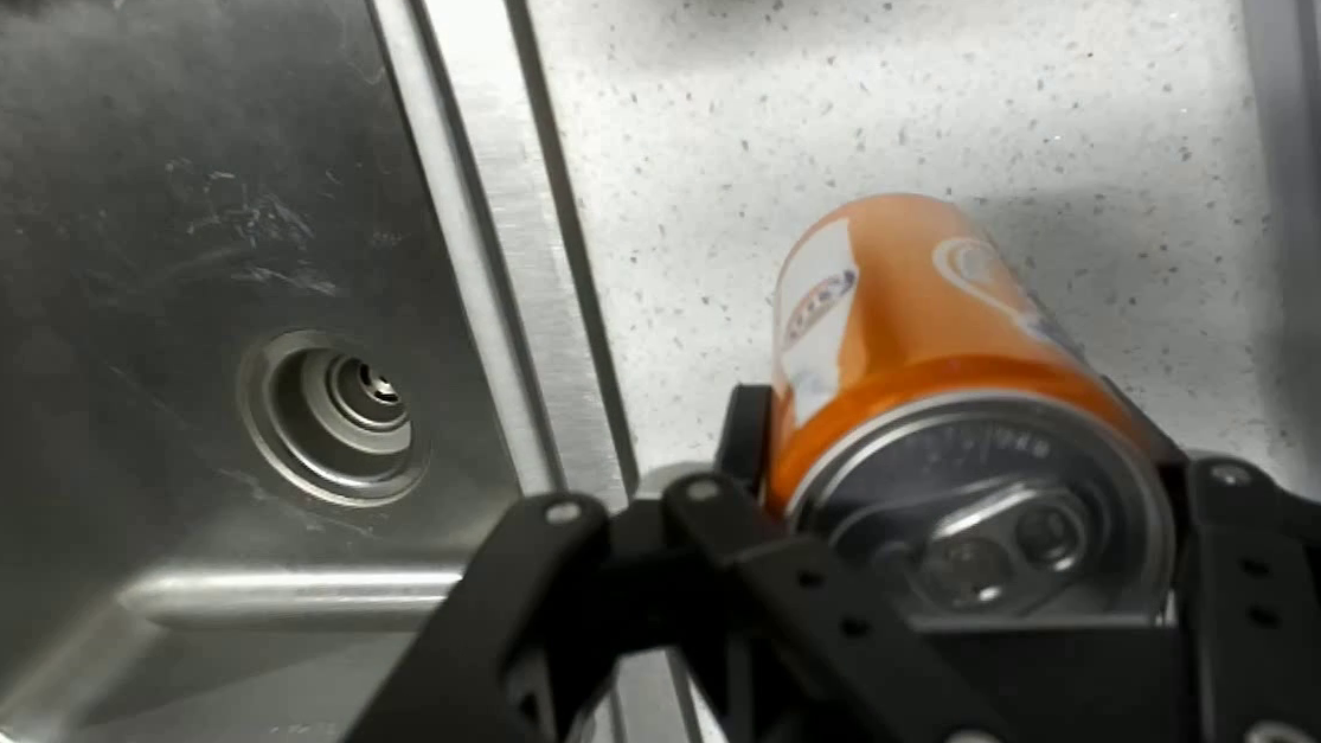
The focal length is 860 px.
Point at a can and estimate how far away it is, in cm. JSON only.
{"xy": [960, 449], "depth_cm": 12.4}
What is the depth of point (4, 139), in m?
0.450
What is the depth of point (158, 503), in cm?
54.2
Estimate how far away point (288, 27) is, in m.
0.401
